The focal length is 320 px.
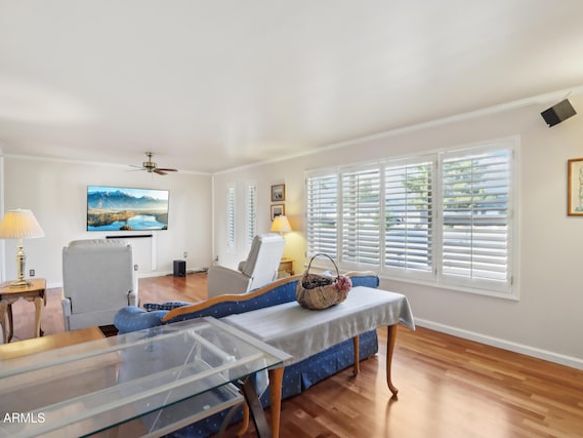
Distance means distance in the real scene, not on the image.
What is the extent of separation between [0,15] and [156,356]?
199cm

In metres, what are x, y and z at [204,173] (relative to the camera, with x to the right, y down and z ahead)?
(-2.12, -1.10, 7.98)

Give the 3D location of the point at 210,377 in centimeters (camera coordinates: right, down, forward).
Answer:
(-28, 55, 113)

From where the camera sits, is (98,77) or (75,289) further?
(75,289)

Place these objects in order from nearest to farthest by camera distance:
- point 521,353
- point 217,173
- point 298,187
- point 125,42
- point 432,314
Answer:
point 125,42 → point 521,353 → point 432,314 → point 298,187 → point 217,173

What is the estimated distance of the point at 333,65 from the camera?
2.33m

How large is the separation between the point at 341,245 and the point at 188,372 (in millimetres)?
3708

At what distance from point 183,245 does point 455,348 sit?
616 centimetres

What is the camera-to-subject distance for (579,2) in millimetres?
1611

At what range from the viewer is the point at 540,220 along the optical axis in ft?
9.52

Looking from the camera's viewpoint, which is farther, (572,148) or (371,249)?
(371,249)

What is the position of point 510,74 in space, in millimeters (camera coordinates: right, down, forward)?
(1686, -1110, 2445)

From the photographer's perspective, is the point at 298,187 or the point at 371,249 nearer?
the point at 371,249

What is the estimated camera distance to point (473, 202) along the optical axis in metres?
3.29

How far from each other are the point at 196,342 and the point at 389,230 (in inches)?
123

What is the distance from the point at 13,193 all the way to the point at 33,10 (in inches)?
214

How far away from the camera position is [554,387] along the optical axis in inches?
96.4

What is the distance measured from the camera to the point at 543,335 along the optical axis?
292 cm

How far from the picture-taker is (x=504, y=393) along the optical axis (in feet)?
7.79

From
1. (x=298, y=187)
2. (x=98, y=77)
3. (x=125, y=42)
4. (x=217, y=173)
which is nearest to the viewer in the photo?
(x=125, y=42)

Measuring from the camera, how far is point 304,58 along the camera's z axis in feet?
7.36

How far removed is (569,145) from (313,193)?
3.22 metres

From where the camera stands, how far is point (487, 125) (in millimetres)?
3243
